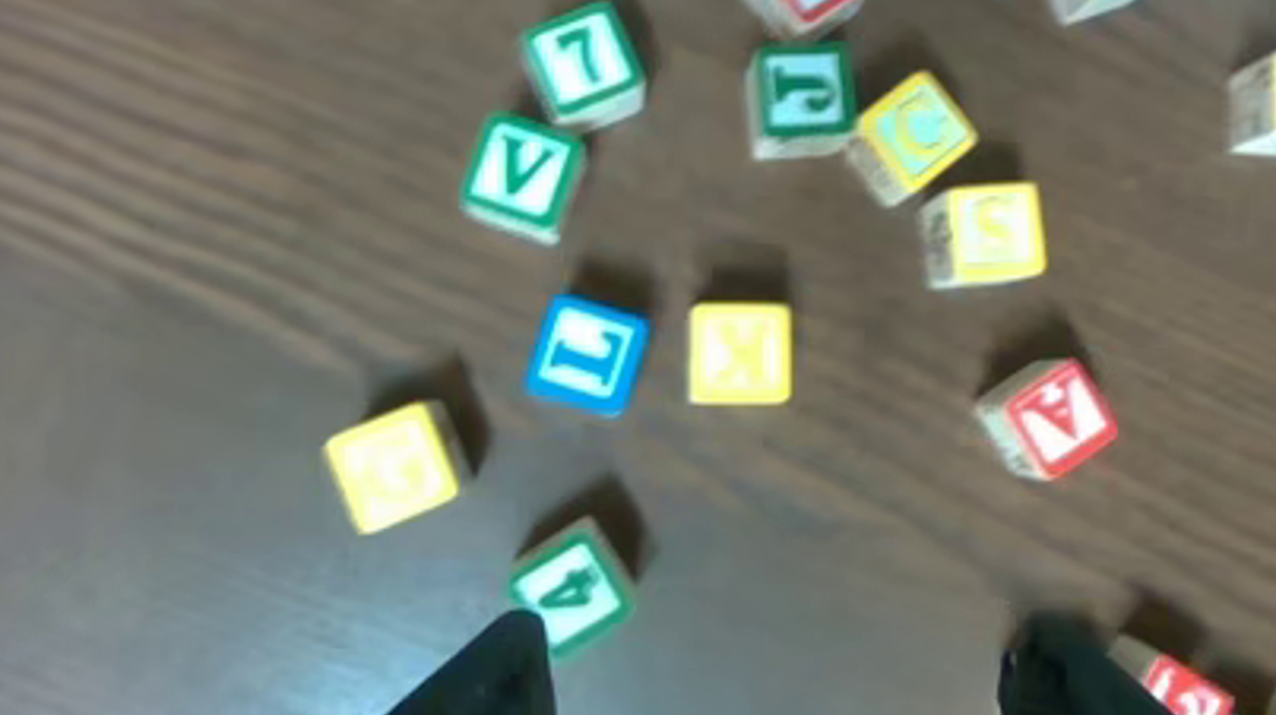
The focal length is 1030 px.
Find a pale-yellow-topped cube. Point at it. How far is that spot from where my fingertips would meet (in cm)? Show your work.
Where the fingertips would meet: at (759, 671), depth ≈ 9.5 cm
Pale-yellow-topped cube: at (739, 374), depth ≈ 31.7 cm
Forward = object depth - fingertip depth = 31.7 - 9.5 = 22.2 cm
Right of the fingertips ≈ -0.8 cm
Down from the fingertips ≈ -1.3 cm
Straight-line distance = sqrt(forward^2 + right^2 + down^2) = sqrt(22.2^2 + (-0.8)^2 + (-1.3)^2) = 22.3 cm
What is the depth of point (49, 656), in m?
0.312
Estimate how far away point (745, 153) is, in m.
0.352
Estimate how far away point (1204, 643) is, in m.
0.361
